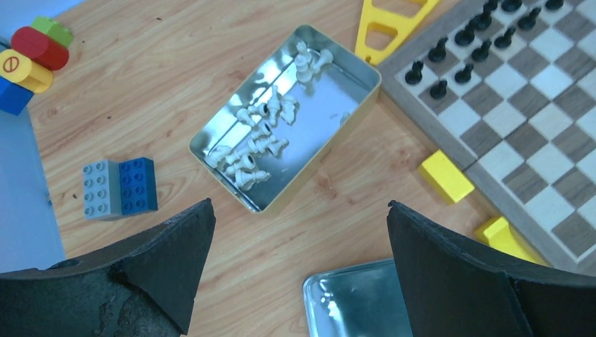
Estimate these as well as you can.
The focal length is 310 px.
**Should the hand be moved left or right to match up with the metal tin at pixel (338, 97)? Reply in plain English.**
Relative to my fingers, the metal tin at pixel (338, 97) is on my right.

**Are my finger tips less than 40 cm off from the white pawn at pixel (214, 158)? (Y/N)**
Y

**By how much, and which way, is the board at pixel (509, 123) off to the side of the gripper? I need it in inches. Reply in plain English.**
Centering the tool tip on the board at pixel (509, 123) calls for a sideways translation of 8.1 in right.

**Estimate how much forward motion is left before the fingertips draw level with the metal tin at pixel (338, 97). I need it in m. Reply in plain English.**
The along-axis distance from the fingertips to the metal tin at pixel (338, 97) works out to 0.212 m.

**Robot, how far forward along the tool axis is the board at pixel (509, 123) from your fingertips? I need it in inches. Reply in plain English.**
Moving straight along its axis, the tool tip reaches the level of the board at pixel (509, 123) after 5.7 in.

